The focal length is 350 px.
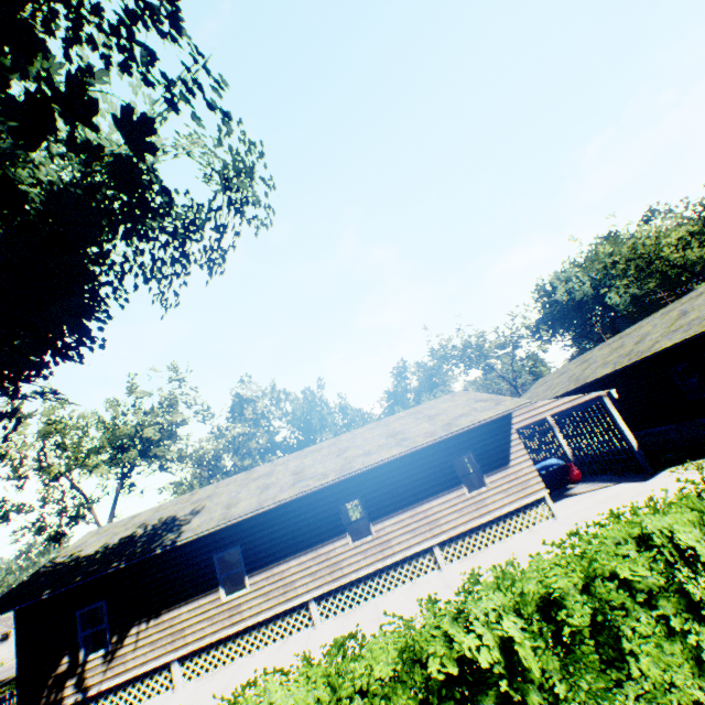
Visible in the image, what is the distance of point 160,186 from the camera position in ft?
34.1

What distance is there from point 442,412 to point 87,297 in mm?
15011

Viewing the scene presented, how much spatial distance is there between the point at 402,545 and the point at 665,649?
10.5 meters

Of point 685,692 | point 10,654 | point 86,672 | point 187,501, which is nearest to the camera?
point 685,692

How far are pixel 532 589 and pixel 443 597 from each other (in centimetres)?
822

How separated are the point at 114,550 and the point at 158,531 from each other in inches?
64.5

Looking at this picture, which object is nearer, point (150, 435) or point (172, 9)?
point (172, 9)

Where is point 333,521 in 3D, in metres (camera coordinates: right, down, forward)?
(-0.76, 6.64, 13.84)

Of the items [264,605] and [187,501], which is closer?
[264,605]

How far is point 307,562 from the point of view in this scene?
13.3 m

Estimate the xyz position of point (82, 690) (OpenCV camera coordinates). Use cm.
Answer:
(-917, 1145, 1195)

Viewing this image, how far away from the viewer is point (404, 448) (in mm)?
13734

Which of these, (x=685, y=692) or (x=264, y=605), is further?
(x=264, y=605)

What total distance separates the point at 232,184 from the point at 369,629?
1429cm

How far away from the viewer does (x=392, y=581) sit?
14.5 m

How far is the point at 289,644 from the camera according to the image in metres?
12.1

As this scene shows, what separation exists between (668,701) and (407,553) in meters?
10.6

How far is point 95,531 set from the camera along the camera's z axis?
17766 mm

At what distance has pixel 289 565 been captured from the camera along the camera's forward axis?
1330 cm

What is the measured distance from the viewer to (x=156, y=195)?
1160cm

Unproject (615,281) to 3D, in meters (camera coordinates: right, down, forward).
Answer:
(59.21, -16.01, 79.44)

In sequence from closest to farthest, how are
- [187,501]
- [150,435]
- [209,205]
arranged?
[209,205] < [187,501] < [150,435]

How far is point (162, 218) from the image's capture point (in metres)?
11.2
